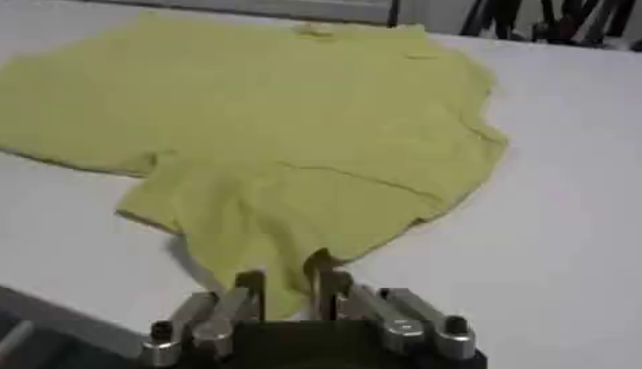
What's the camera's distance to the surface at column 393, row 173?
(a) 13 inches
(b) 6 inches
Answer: a
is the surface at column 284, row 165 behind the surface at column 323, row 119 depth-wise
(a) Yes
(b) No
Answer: b
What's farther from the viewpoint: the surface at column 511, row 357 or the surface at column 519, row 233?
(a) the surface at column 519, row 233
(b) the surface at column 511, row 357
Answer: a
